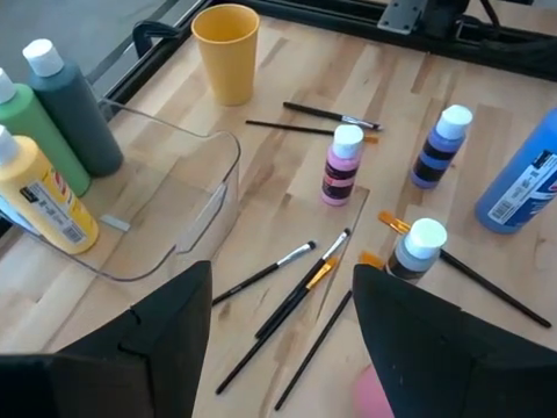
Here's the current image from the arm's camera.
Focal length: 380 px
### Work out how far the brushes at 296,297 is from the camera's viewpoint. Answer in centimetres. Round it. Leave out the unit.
37

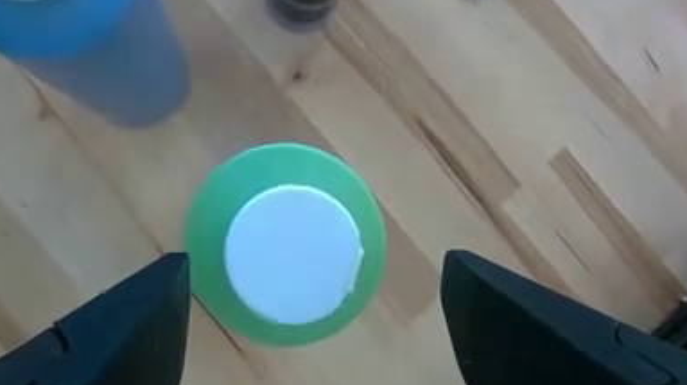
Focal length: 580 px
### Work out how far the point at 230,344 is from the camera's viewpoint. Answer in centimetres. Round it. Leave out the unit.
27

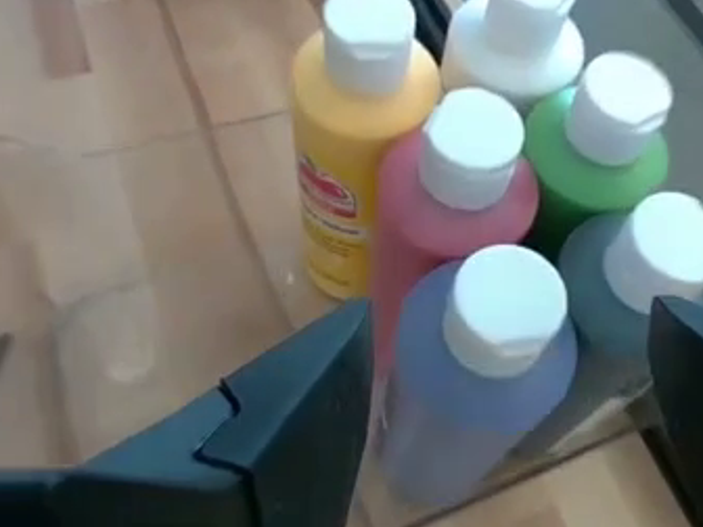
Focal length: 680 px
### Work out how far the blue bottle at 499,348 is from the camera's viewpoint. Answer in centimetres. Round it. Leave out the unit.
15

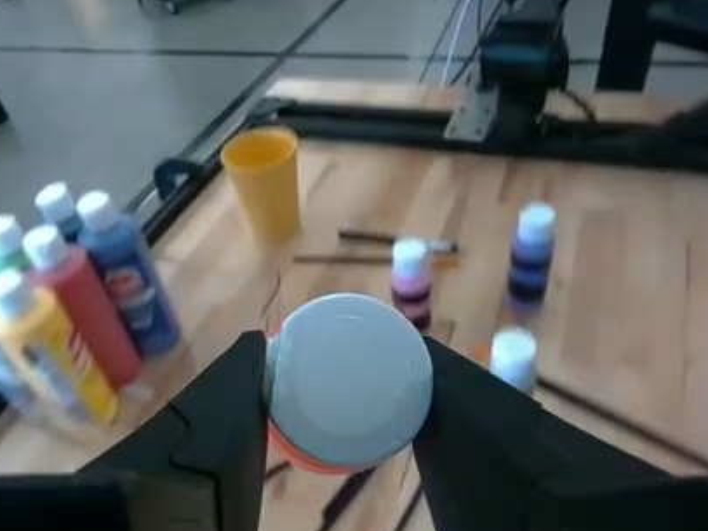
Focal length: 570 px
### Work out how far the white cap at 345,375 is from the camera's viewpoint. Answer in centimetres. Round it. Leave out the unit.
9

